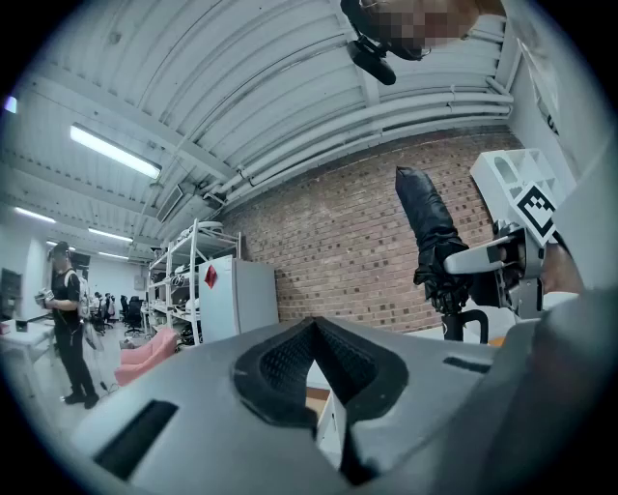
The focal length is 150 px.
Looking through the camera, the surface at (358, 288) is about 1.19 meters away.
In camera coordinates, the umbrella at (431, 231) has a depth of 0.17 meters.
The surface at (184, 186) has a depth from the camera of 1.65 meters.
The camera is separated from the surface at (323, 135) by 1.31 meters.
Measured from the camera, the surface at (304, 202) is 1.58 meters away.
The surface at (401, 255) sits 1.09 meters from the camera.
Looking through the camera, the surface at (283, 211) is about 1.68 meters away.
